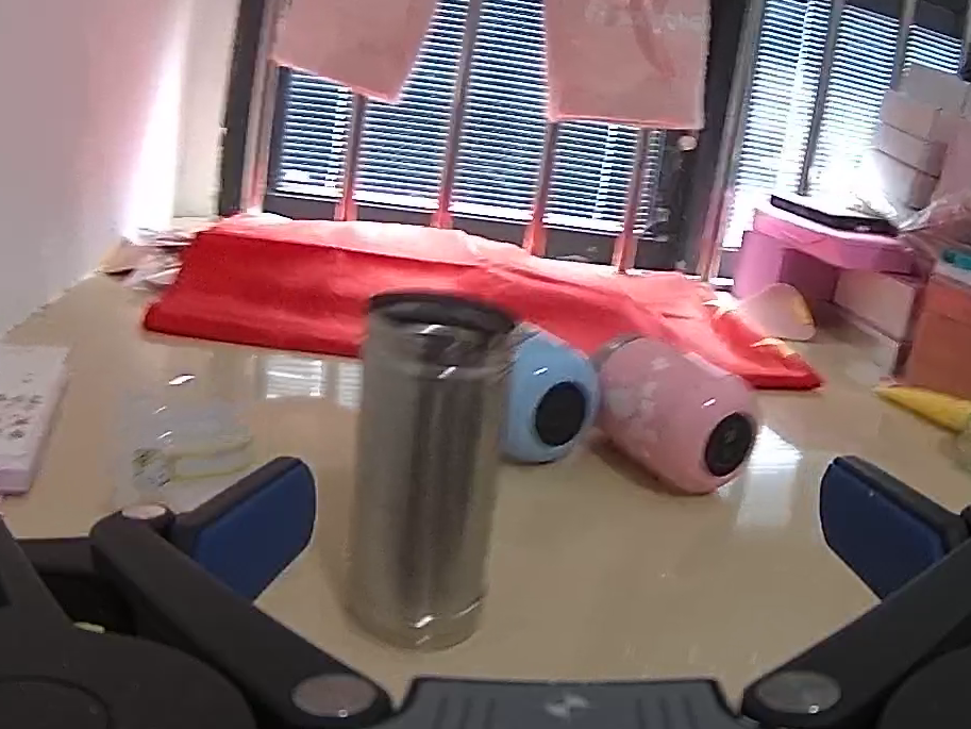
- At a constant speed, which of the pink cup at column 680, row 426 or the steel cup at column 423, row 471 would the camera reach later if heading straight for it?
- The pink cup.
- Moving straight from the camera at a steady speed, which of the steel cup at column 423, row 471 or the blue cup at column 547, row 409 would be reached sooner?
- The steel cup.
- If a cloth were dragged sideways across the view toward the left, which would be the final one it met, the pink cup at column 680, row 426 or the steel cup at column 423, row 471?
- The steel cup.
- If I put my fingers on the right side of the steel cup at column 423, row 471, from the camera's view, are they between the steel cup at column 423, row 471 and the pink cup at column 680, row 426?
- Yes.
